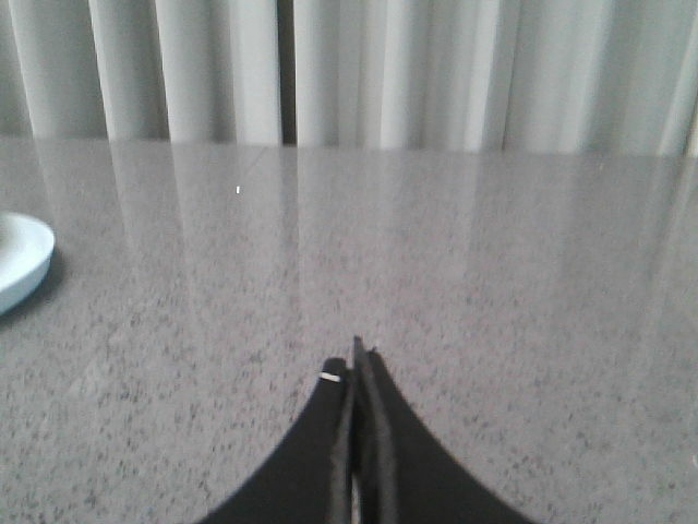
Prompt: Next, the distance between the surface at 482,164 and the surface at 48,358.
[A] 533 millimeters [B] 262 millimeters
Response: [A]

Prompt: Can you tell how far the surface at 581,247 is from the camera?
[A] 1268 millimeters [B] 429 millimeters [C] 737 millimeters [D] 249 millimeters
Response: [B]

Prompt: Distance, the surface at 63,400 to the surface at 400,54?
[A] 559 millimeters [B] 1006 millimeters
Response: [A]

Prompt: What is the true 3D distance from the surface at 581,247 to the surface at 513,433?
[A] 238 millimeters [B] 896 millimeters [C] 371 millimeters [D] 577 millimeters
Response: [A]

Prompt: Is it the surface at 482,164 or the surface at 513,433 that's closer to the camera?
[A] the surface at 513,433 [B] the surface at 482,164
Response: [A]

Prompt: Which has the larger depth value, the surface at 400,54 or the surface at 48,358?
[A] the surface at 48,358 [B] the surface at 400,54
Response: [B]

